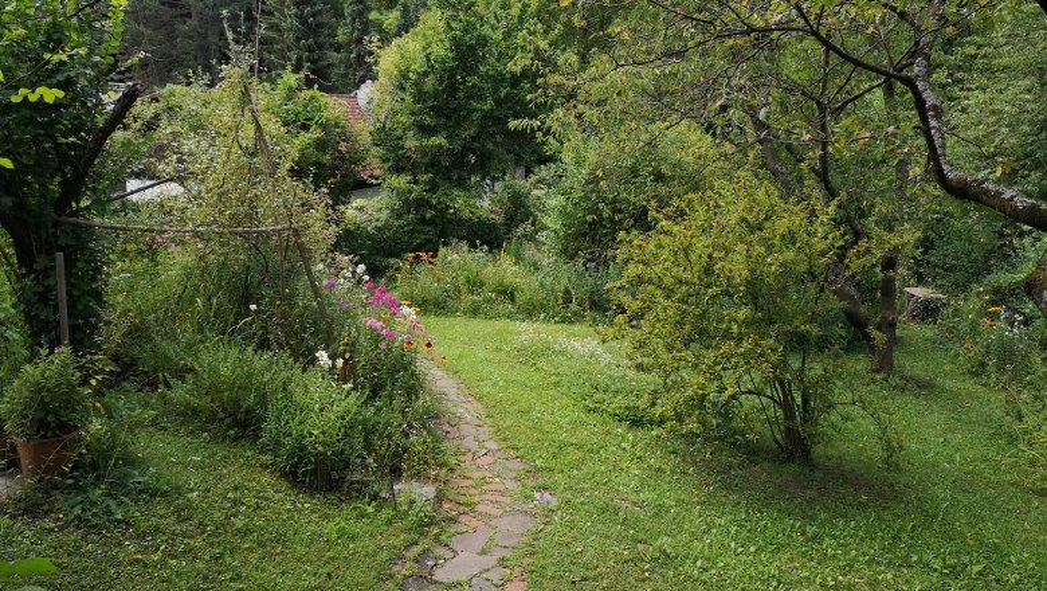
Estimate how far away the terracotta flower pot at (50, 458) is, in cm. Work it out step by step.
Edge pixels: (17, 453), (76, 447)
Physical span ≈ 33.7 cm
Apparent span = √((76 - 17)² + (453 - 447)²) = 59 px
Focal length ≈ 660 px
Depth = focal length × physical span / apparent span = 660 × 33.7 / 59 = 377.0 cm
